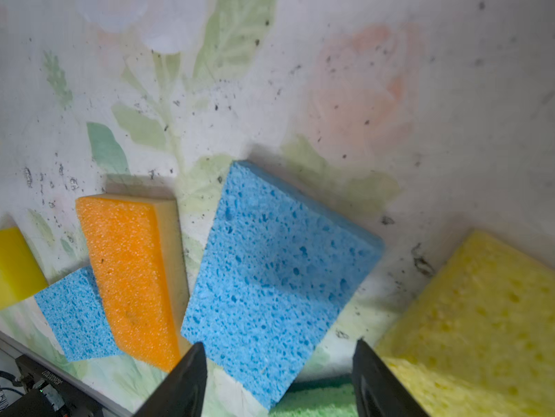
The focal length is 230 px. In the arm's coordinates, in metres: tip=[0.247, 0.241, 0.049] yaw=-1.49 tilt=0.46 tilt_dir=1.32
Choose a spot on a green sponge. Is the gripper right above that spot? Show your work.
Green sponge: at (331, 401)
Going straight down, the gripper lands at: (297, 315)
Gap right in the image ≈ 0.020 m
Gap up in the image ≈ -0.042 m
Image right, in the arm's axes = (cos(yaw), sin(yaw)) = (cos(-1.49), sin(-1.49)) = (0.081, -0.997)
Image up, in the arm's axes = (-sin(yaw), cos(yaw)) = (0.997, 0.081)
Move = gap right × image right + gap up × image up = 0.020 × (0.081, -0.997) + (-0.042) × (0.997, 0.081) = (-0.040, -0.023) m
Target = tip + move = (0.247, 0.241) + (-0.040, -0.023) = (0.207, 0.218) m
Distance to move = √((-0.040)² + (-0.023)²) = 0.046 m
Lined up (within 0.02 m)? 0.046 ≥ 0.02, so no
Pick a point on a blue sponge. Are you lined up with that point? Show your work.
Blue sponge: at (289, 259)
Going straight down, the gripper lands at: (297, 315)
Gap right in the image ≈ -0.005 m
Gap up in the image ≈ 0.027 m
Image right, in the arm's axes = (cos(yaw), sin(yaw)) = (cos(-1.49), sin(-1.49)) = (0.081, -0.997)
Image up, in the arm's axes = (-sin(yaw), cos(yaw)) = (0.997, 0.081)
Move = gap right × image right + gap up × image up = -0.005 × (0.081, -0.997) + 0.027 × (0.997, 0.081) = (0.027, 0.007) m
Target = tip + move = (0.247, 0.241) + (0.027, 0.007) = (0.274, 0.248) m
Distance to move = √(0.027² + 0.007²) = 0.028 m
Lined up (within 0.02 m)? 0.028 ≥ 0.02, so no
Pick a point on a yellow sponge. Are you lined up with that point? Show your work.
Yellow sponge: at (504, 342)
Going straight down, the gripper lands at: (297, 315)
Gap right in the image ≈ 0.075 m
Gap up in the image ≈ 0.016 m (measured in the arm's xy plane; from this camera angle, the point appears below the landing spot)
Image right, in the arm's axes = (cos(yaw), sin(yaw)) = (cos(-1.49), sin(-1.49)) = (0.081, -0.997)
Image up, in the arm's axes = (-sin(yaw), cos(yaw)) = (0.997, 0.081)
Move = gap right × image right + gap up × image up = 0.075 × (0.081, -0.997) + 0.016 × (0.997, 0.081) = (0.022, -0.073) m
Target = tip + move = (0.247, 0.241) + (0.022, -0.073) = (0.269, 0.168) m
Distance to move = √(0.022² + (-0.073)²) = 0.076 m
Lined up (within 0.02 m)? 0.076 ≥ 0.02, so no
